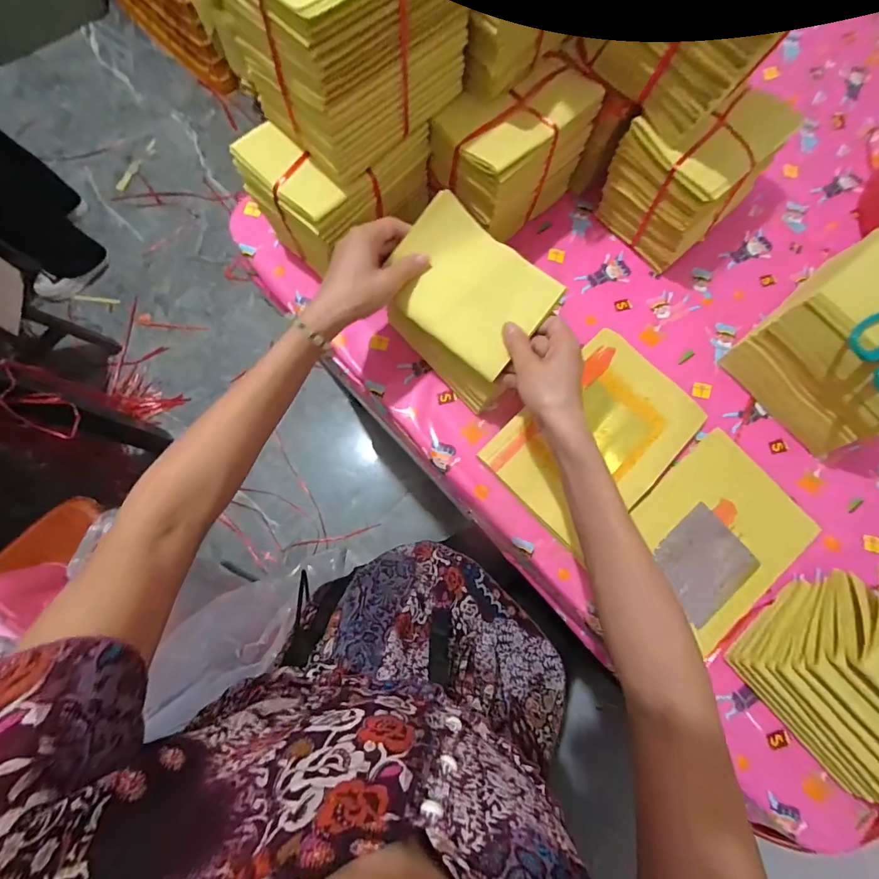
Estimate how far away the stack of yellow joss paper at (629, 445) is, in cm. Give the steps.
Opposite edges: (664, 374), (529, 511)
True size ≈ 22.4 cm
Size in the image = sqrt((664 - 529)^2 + (511 - 374)^2) = 192 px
Focal length ≈ 420 px
Depth = focal length * true size / size in the image = 420 * 22.4 / 192 = 49.0 cm
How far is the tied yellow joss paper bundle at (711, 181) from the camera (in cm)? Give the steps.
Opposite edges: (769, 93), (631, 249)
True size ≈ 25.6 cm
Size in the image = sqrt((769 - 631)^2 + (249 - 93)^2) = 208 px
Depth = focal length * true size / size in the image = 420 * 25.6 / 208 = 51.7 cm
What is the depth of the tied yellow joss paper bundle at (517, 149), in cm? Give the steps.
Opposite edges: (579, 70), (466, 208)
True size ≈ 21.3 cm
Size in the image = sqrt((579 - 466)^2 + (208 - 70)^2) = 178 px
Depth = focal length * true size / size in the image = 420 * 21.3 / 178 = 50.3 cm
